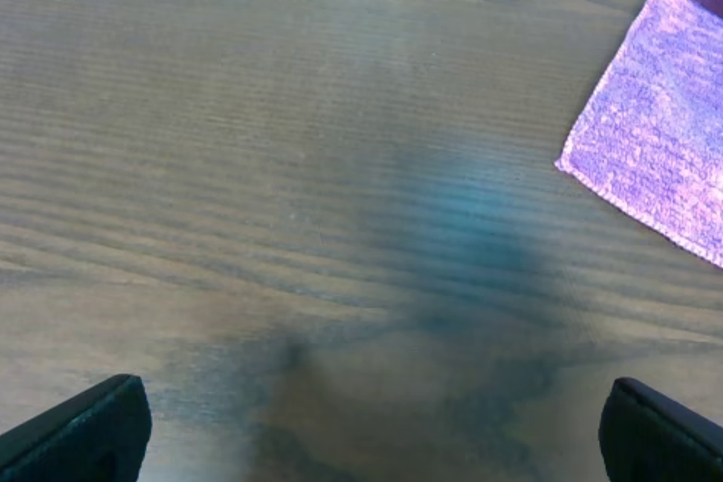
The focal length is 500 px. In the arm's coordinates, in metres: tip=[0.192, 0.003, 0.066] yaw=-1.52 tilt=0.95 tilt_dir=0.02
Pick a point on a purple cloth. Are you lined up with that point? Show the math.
Purple cloth: at (711, 145)
Where the gripper would land if it went straight down: (354, 442)
Error right in the image ≈ 0.161 m
Error up in the image ≈ 0.127 m
Image right, in the arm's axes = (cos(yaw), sin(yaw)) = (cos(-1.52), sin(-1.52)) = (0.051, -0.999)
Image up, in the arm's axes = (-sin(yaw), cos(yaw)) = (0.999, 0.051)
Move = error right × image right + error up × image up = 0.161 × (0.051, -0.999) + 0.127 × (0.999, 0.051) = (0.135, -0.154) m
Target = tip + move = (0.192, 0.003) + (0.135, -0.154) = (0.327, -0.151) m
Length of the move = √(0.135² + (-0.154)²) = 0.205 m
Lined up (within 0.02 m)? 0.205 ≥ 0.02, so no
